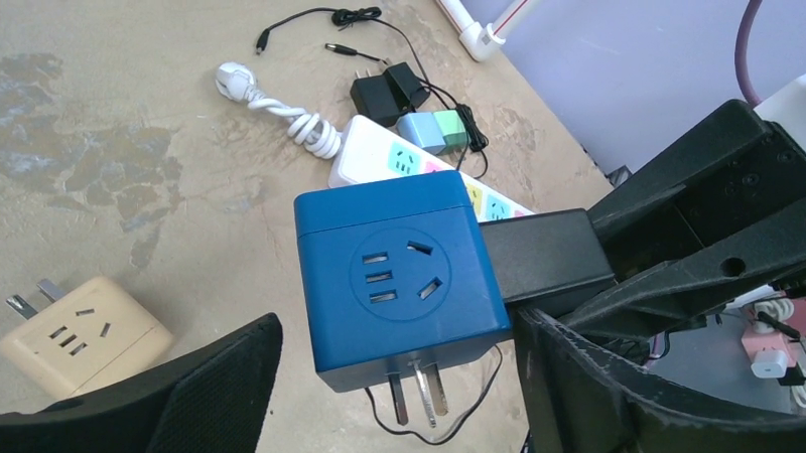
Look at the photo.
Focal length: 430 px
Q: From the viewpoint of someone facing the lens, which side is the beige cube socket on when compared to the black plug block seen at (409, 93), left or right?
A) left
B) right
A: B
Q: Working left-to-right across the frame, which of the beige cube socket and the blue cube socket adapter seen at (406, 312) gets handled last, the blue cube socket adapter or the beige cube socket?
A) the blue cube socket adapter
B) the beige cube socket
A: A
Q: A shout from the camera bounces off each object. Which of the blue cube socket adapter or the beige cube socket sends its echo back slower?
A) the blue cube socket adapter
B) the beige cube socket
A: B
Q: If the beige cube socket and the blue cube socket adapter swapped places, would the beige cube socket end up closer to the camera than it is now?
A) yes
B) no
A: A
